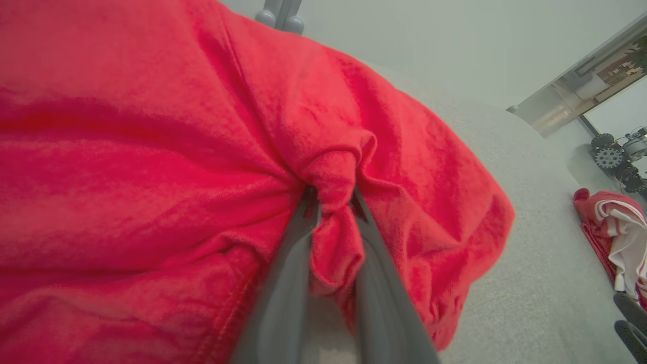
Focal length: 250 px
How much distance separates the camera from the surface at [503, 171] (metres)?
0.295 m

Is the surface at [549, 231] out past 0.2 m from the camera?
yes

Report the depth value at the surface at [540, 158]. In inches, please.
16.6 in

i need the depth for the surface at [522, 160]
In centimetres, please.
36.0 cm

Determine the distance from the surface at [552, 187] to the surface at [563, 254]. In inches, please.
5.9 in

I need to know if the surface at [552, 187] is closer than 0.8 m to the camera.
yes

